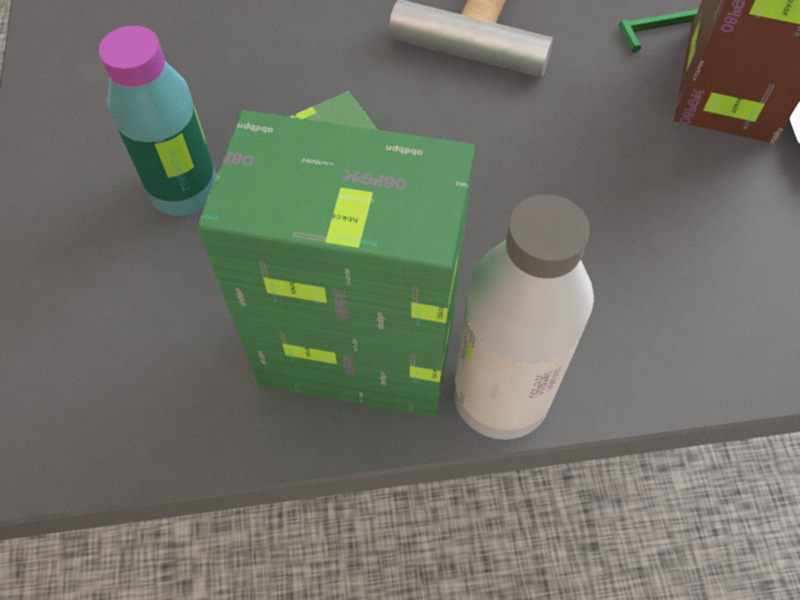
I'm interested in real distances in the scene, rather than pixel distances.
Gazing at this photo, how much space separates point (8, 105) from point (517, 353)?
406 millimetres

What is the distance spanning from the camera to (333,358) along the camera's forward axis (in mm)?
395

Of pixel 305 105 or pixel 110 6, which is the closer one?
pixel 305 105

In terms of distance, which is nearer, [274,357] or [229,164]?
[229,164]

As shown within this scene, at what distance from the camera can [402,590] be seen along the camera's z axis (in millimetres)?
1037

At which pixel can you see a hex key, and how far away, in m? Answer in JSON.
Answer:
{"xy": [651, 24], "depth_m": 0.578}

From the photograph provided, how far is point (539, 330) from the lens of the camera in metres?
0.328

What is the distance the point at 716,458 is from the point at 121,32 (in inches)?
38.65

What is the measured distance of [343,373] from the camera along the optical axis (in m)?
0.409

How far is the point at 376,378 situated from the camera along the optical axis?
40.7 centimetres

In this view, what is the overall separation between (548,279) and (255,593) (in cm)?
85.3

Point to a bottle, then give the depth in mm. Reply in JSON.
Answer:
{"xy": [523, 319], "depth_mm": 326}

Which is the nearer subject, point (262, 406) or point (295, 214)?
point (295, 214)

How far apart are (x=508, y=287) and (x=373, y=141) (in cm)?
8.1

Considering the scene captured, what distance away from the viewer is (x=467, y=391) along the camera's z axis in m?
0.406

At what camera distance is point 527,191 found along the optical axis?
0.513m

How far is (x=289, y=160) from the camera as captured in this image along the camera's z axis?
327 mm

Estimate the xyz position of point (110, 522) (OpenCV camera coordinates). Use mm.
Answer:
(-155, 119, 434)

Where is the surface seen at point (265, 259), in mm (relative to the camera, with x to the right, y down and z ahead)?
(-54, -16, 323)
